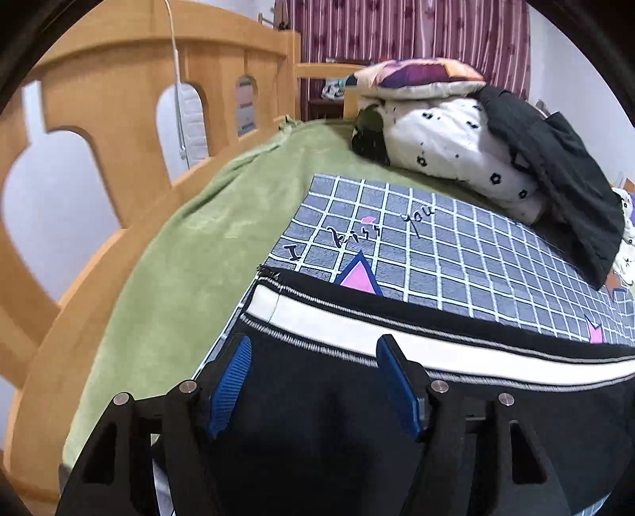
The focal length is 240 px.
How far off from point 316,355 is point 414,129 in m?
0.477

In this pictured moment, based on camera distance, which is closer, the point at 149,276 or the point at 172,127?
the point at 149,276

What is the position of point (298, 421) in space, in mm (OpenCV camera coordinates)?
(-11, 104, 154)

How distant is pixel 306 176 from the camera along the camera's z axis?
0.422m

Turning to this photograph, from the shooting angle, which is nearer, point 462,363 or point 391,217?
point 462,363

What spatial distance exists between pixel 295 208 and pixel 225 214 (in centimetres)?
10.9

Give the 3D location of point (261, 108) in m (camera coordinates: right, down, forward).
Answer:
(-0.147, -0.475, 0.568)

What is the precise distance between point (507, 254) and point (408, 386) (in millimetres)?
381

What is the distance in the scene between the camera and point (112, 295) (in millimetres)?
221

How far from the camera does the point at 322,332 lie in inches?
7.81

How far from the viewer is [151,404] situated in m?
0.065

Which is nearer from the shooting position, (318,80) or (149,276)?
(149,276)

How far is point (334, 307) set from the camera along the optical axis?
0.697 feet

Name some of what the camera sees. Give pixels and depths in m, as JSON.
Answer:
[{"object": "checked woven sheet", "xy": [457, 254], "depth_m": 0.310}]

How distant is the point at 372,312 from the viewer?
8.34 inches

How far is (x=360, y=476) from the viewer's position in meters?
0.126

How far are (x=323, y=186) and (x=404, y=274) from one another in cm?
20.5

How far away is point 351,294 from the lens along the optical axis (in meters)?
0.222
